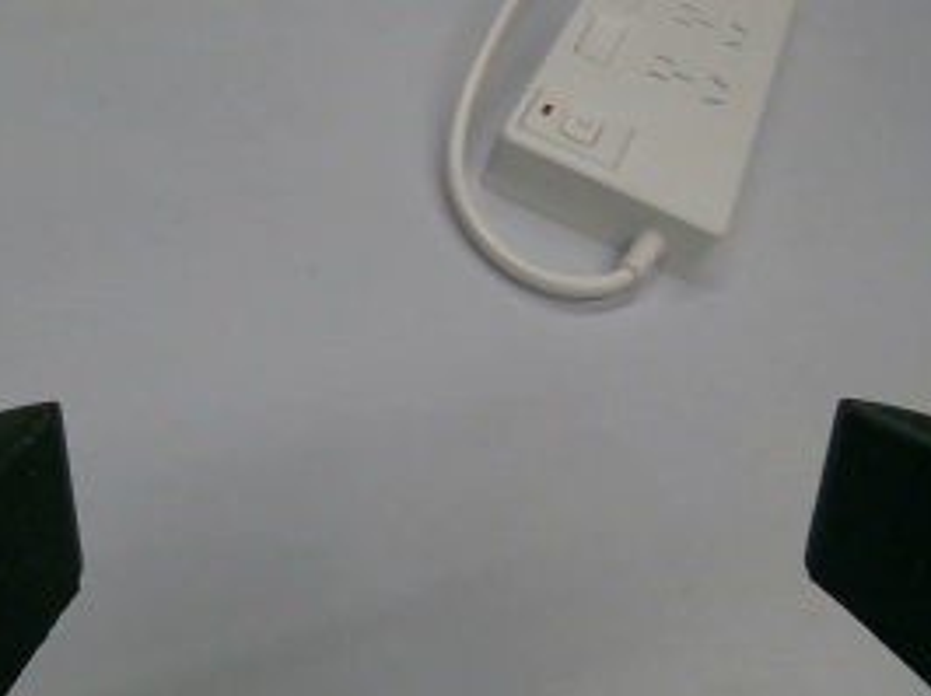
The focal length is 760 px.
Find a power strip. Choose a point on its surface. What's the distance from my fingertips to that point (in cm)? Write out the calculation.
Where the fingertips would meet: pixel (460, 433), depth ≈ 11.2 cm
Power strip: pixel (631, 127), depth ≈ 27.6 cm
Forward = object depth - fingertip depth = 27.6 - 11.2 = 16.4 cm
Right of the fingertips ≈ 7.7 cm
Down from the fingertips ≈ -10.9 cm
Straight-line distance = √(forward² + right² + down²) = √(16.4² + 7.7² + (-10.9)²) = 21.1 cm
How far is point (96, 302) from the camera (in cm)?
23.1
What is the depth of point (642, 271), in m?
0.260
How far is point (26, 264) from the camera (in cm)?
23.3
